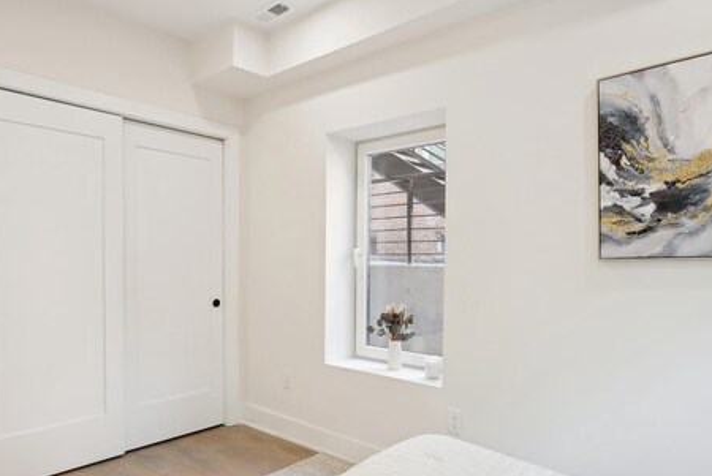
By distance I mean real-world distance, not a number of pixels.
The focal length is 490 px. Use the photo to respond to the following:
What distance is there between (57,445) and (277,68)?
8.30ft

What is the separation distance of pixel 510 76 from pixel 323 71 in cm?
129

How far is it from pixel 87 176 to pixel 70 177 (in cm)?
9

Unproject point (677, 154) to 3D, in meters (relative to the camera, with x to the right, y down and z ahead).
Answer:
(1.18, -0.31, 1.76)

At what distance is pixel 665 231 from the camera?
5.85 ft

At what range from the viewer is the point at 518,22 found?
2263 mm

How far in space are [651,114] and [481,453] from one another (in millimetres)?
1400

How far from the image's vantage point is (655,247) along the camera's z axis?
1.80m

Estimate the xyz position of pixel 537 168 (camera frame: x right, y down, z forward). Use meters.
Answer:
(0.81, -0.31, 2.16)

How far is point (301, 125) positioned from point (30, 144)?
1.50m

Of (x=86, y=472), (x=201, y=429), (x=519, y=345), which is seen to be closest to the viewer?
(x=519, y=345)

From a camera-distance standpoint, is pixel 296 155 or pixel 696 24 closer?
pixel 696 24

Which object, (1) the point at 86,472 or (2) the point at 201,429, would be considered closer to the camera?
(1) the point at 86,472

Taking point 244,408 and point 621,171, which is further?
point 244,408

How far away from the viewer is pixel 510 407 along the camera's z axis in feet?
7.17

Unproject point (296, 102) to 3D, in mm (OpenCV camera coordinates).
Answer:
(-388, -896, 3289)

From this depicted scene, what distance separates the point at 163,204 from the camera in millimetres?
3247

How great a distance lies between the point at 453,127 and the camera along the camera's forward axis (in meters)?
2.47

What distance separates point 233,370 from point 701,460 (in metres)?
2.82

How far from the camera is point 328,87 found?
3.10 metres

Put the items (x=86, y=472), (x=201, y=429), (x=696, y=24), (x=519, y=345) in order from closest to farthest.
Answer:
(x=696, y=24) < (x=519, y=345) < (x=86, y=472) < (x=201, y=429)

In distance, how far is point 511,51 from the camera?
2274 mm

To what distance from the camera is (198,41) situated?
3318 mm
